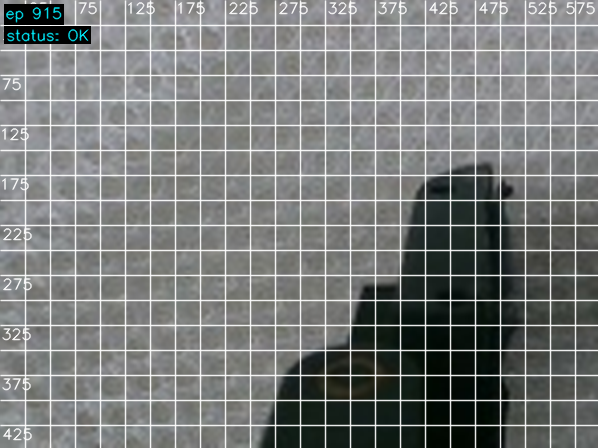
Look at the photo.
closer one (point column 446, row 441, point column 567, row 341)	point column 446, row 441
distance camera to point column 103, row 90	14.4 cm
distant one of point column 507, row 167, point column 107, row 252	point column 107, row 252
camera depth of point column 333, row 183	13.4 cm
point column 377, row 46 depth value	13.7 cm
